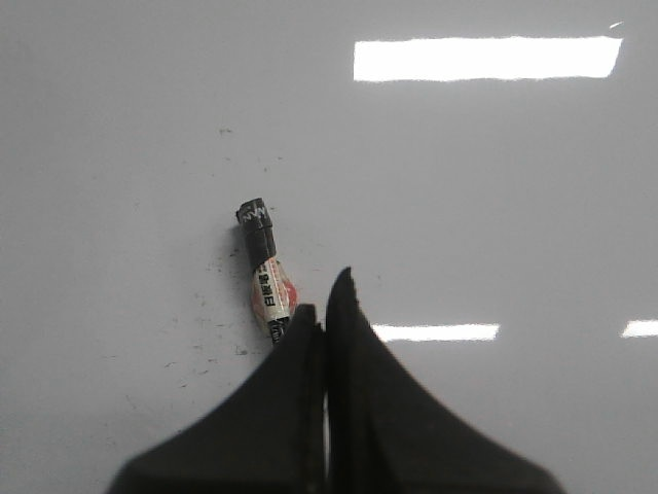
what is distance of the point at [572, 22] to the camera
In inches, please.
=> roughly 16.2 in
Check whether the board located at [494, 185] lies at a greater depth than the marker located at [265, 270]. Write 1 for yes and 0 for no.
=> 1
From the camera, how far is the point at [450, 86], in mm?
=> roughly 392 mm
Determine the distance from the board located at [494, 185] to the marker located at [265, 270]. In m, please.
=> roughly 0.181 m
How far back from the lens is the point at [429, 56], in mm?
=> roughly 397 mm
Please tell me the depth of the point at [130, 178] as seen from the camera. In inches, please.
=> roughly 14.1 in
